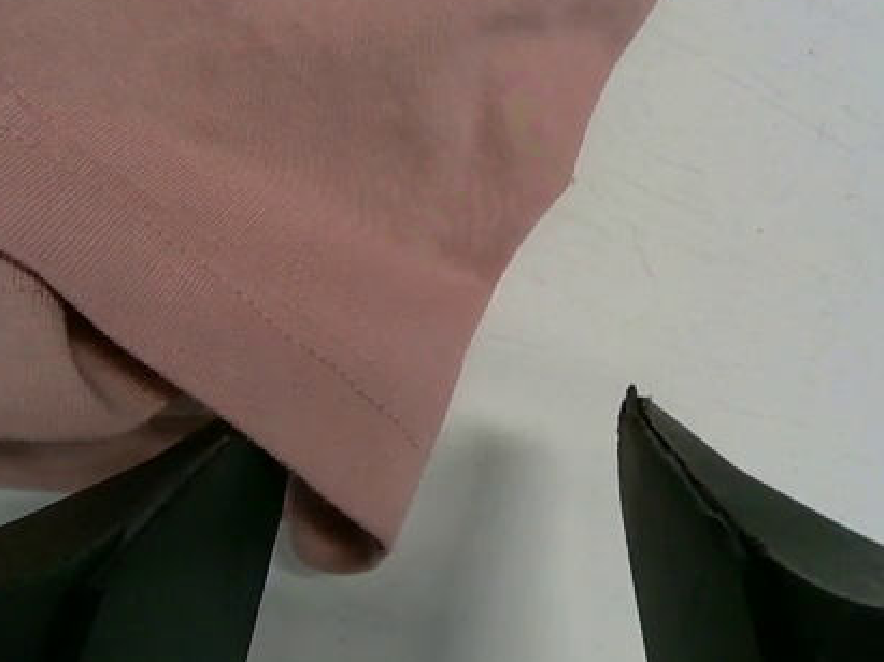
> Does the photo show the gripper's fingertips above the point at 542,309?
No
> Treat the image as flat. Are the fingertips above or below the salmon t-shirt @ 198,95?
Below
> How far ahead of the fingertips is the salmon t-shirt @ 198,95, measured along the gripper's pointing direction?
Approx. 1.3 inches
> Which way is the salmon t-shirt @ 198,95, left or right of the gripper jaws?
Left
